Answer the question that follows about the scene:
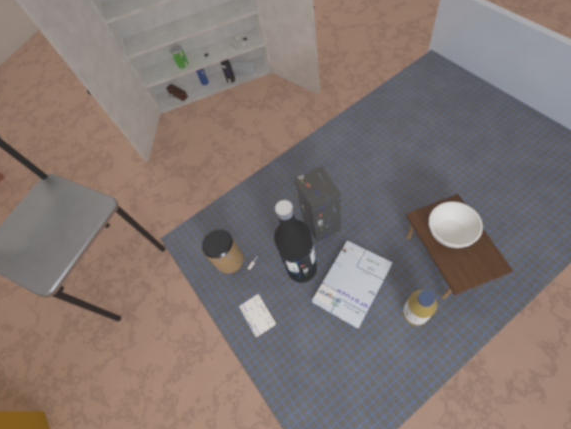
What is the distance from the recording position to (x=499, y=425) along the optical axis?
1255mm

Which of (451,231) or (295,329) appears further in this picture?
(295,329)

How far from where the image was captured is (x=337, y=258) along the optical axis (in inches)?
33.90

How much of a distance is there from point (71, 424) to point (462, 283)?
1.64 meters

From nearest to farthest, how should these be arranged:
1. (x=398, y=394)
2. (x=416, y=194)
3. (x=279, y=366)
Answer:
(x=398, y=394) < (x=279, y=366) < (x=416, y=194)

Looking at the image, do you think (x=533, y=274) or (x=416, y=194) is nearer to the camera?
(x=533, y=274)

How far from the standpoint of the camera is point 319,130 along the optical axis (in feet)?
3.55

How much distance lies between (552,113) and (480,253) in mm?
543

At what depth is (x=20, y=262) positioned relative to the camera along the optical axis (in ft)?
4.42

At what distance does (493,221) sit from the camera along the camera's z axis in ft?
2.83

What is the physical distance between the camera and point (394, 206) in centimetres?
92.1

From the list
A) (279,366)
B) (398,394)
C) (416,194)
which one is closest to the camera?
(398,394)

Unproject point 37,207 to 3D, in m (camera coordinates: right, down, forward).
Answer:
(-1.010, -0.028, 1.467)

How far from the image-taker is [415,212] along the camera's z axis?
0.80m

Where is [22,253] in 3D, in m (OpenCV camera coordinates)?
(-1.000, 0.149, 1.366)

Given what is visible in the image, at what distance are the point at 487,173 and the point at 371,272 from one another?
421mm

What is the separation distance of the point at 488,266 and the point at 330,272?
0.34 m

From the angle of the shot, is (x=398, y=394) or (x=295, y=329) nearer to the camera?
(x=398, y=394)

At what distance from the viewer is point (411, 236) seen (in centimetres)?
87.4

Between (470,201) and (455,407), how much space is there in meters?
0.87

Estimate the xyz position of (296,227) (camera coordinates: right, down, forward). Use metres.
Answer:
(0.022, 0.025, 0.667)

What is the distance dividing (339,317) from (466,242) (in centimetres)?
31.7

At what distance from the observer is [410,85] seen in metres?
1.12
